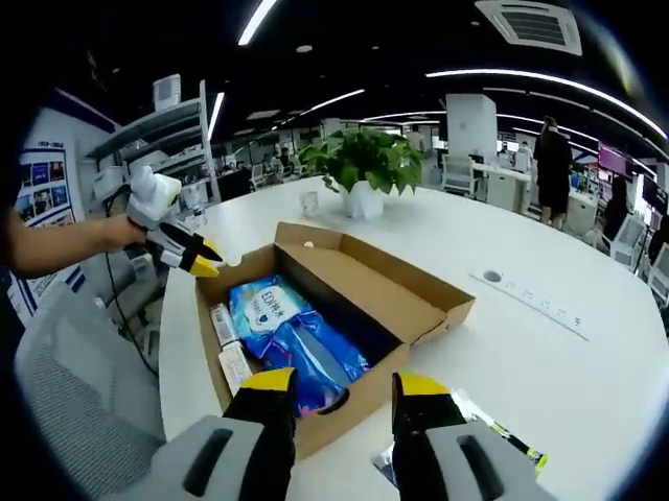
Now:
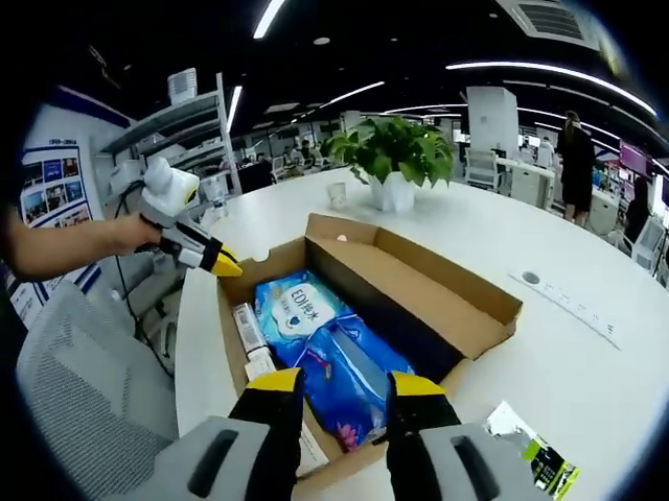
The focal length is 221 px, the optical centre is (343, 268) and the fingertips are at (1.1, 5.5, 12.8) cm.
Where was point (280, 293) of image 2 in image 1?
[252, 295]
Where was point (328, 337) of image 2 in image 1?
[290, 330]
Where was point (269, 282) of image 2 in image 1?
[242, 285]
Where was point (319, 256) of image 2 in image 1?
[286, 261]
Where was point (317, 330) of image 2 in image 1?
[281, 325]
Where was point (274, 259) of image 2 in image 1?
[246, 264]
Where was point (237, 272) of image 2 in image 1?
[214, 274]
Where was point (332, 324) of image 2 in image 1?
[295, 319]
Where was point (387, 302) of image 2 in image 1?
[341, 299]
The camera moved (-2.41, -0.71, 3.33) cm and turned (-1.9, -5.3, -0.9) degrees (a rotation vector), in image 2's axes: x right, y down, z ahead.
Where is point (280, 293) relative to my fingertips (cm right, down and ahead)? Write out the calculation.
Match in image 1: (252, 295)
Lens distortion: small
Without the rotation = (252, 295) rotated by (1.9, 5.3, 0.9) degrees = (275, 286)
Shift in y = 286 − 293 = -7 px, too small to triangulate
Depth by eye ≈ 32.9 cm
Right of the camera ≈ -9.7 cm
Down from the camera ≈ 3.8 cm
From the fingertips = (right, down, depth) − fingertips = (-9.7, 3.8, 32.9) − (1.1, 5.5, 12.8) = (-10.8, -1.7, 20.1) cm
Between the fingers? no
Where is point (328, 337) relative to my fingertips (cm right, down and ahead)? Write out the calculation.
Match in image 1: (290, 330)
Lens distortion: too large to triangulate
Depth by eye ≈ 21.6 cm
Right of the camera ≈ -1.5 cm
Down from the camera ≈ 7.0 cm
From the fingertips = (right, down, depth) − fingertips = (-1.5, 7.0, 21.6) − (1.1, 5.5, 12.8) = (-2.6, 1.5, 8.8) cm
Between the fingers? no
